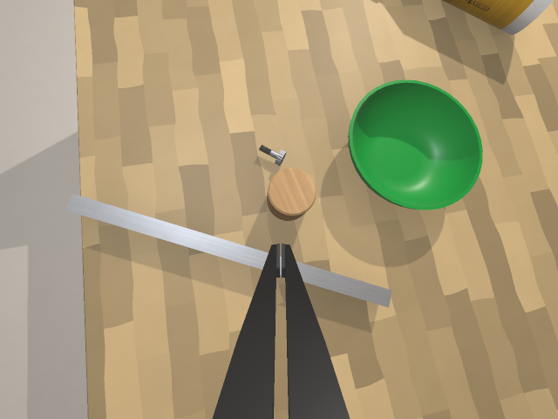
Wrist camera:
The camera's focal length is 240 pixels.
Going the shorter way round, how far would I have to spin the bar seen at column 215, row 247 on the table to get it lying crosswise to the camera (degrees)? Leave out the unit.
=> 17
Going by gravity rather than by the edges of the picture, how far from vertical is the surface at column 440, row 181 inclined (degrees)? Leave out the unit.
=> 48
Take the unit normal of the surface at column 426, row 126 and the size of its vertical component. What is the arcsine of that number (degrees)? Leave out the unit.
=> 52
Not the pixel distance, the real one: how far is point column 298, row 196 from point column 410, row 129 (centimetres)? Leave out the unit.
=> 14.9
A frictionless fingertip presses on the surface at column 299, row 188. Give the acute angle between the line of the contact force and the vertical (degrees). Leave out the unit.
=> 0
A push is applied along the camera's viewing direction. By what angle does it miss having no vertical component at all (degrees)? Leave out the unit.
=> 79
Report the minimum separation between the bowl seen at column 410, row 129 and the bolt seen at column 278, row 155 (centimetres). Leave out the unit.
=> 5.6
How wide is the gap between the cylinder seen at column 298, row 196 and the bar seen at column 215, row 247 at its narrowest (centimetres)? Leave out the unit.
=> 3.2
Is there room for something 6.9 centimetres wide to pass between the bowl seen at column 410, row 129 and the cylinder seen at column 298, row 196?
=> No
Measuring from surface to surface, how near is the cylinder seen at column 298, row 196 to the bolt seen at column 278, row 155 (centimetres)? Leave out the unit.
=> 1.3
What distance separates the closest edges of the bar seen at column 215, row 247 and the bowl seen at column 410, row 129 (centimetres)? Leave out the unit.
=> 7.0
